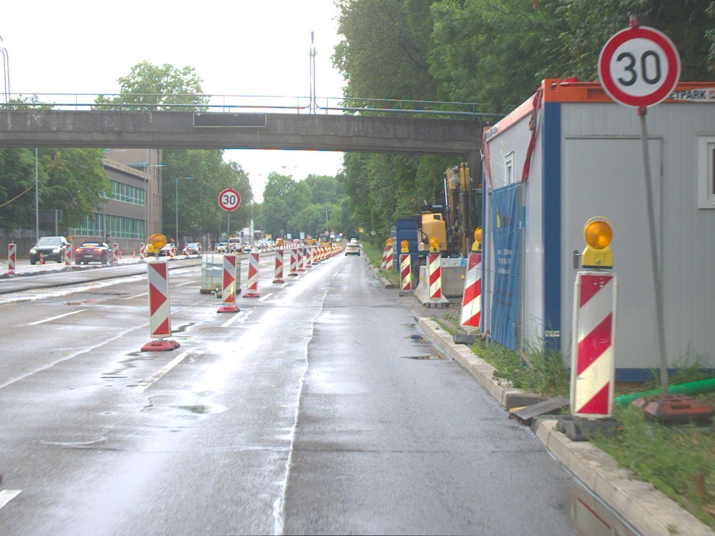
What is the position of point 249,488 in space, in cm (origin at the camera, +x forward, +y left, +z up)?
(943, 66, -135)

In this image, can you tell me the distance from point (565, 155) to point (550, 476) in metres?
4.73

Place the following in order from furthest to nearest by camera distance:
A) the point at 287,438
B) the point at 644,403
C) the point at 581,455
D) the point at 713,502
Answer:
the point at 644,403
the point at 287,438
the point at 581,455
the point at 713,502

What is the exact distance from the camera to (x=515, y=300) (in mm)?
17286

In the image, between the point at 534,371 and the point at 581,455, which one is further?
the point at 534,371

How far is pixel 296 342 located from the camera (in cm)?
2301

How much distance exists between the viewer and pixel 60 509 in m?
8.96

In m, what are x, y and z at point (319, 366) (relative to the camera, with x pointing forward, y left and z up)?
(18.77, 0.46, -1.20)

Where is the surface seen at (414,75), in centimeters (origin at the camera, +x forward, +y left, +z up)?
(6893, -257, 860)

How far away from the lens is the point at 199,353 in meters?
20.5

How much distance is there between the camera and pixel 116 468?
10.2m

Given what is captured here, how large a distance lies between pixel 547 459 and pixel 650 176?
4.15 m

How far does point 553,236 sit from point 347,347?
780 centimetres

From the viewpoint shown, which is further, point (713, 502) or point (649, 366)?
point (649, 366)

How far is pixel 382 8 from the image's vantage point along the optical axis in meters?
65.9

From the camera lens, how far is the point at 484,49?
36455 millimetres

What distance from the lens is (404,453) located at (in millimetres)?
11209

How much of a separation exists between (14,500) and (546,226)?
25.6 ft

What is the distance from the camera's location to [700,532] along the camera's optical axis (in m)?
7.51

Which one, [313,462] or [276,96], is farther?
[276,96]

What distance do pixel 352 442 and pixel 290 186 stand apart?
29.9m

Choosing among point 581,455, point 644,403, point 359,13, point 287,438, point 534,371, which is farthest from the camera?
point 359,13

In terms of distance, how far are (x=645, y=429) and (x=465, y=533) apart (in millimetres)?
2974
